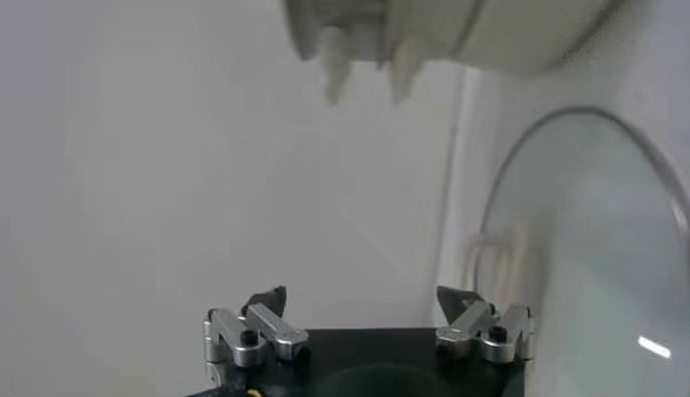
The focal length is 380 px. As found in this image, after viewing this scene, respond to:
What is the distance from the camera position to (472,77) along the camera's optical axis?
22.01 inches

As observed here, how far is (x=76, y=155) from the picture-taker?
0.640 m

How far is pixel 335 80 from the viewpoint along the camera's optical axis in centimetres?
32.3

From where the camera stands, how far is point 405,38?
0.890 feet

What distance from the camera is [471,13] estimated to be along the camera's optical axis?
0.255 metres

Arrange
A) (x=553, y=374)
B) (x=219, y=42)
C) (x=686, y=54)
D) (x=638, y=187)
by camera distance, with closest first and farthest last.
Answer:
1. (x=686, y=54)
2. (x=638, y=187)
3. (x=553, y=374)
4. (x=219, y=42)

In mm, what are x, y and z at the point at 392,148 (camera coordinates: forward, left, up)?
(641, -81, 84)

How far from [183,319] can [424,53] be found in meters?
0.632

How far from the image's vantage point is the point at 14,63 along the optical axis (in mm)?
622

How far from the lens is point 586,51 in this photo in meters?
0.274

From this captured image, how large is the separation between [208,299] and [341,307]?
0.802ft

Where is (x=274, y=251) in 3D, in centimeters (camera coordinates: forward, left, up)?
(66.7, 12.6, -9.5)

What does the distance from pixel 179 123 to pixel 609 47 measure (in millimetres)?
600

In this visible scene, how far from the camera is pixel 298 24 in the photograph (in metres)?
0.271

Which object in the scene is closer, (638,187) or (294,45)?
(638,187)

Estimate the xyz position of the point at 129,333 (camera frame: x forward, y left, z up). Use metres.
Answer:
(0.685, 0.402, -0.252)

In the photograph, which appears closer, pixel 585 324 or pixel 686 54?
pixel 686 54

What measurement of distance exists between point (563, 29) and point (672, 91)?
0.087 meters

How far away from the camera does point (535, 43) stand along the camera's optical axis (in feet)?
0.905

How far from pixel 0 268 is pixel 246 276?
1.447 ft

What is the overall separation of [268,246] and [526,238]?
1.473 feet

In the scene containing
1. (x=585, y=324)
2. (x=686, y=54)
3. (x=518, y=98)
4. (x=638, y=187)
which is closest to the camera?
(x=686, y=54)

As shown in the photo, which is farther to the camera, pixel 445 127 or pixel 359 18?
pixel 445 127
